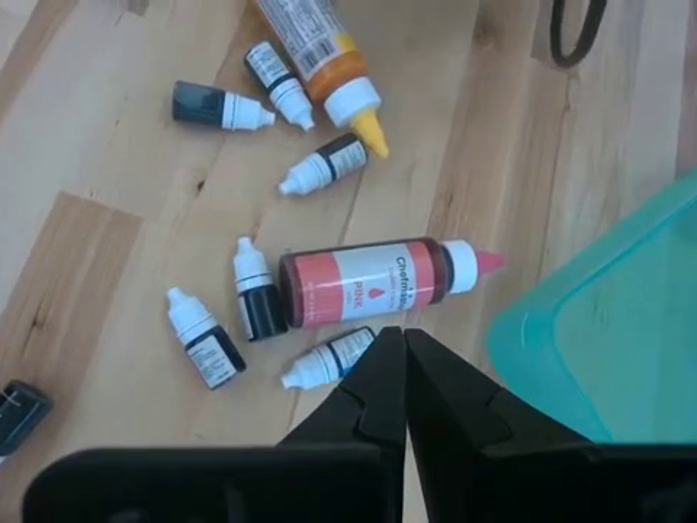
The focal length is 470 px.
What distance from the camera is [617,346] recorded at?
290 millimetres

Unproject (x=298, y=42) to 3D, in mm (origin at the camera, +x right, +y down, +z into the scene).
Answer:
(-25, -109, 236)

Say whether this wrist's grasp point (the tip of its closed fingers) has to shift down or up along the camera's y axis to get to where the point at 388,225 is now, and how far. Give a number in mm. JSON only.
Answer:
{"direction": "up", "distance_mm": 39}

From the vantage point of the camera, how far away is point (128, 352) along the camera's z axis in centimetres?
21.3

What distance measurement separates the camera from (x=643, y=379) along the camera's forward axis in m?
0.291

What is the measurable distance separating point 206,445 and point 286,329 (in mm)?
63

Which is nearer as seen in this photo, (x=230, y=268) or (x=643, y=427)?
(x=230, y=268)

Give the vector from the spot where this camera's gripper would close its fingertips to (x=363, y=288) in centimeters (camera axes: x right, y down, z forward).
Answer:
(-0.6, -0.7, 10.6)

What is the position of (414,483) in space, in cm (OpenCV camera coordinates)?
(3.4, 11.3, 23.8)

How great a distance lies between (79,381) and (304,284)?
0.107m

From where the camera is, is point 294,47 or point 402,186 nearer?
point 294,47

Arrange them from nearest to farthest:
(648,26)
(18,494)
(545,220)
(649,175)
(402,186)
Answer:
(18,494) < (402,186) < (545,220) < (649,175) < (648,26)

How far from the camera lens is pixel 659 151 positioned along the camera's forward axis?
33.3cm

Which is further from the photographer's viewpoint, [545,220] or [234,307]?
[545,220]

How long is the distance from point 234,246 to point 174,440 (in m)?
0.094

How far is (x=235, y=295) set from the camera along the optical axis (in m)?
0.230

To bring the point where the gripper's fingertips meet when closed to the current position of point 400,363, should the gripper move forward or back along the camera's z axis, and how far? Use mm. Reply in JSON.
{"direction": "back", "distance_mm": 24}

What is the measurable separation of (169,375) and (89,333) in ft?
0.129

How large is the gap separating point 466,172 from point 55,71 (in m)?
0.221

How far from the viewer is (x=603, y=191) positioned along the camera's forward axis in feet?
1.020

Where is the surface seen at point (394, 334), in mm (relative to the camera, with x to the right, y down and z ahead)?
(10, 16, 101)

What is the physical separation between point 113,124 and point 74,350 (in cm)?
10.8

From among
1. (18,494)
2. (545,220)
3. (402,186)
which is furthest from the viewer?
(545,220)

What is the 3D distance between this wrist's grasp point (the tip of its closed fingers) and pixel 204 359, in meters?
0.124

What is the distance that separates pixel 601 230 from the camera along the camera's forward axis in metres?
0.304

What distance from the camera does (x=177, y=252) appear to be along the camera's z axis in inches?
8.94

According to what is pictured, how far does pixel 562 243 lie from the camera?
293 millimetres
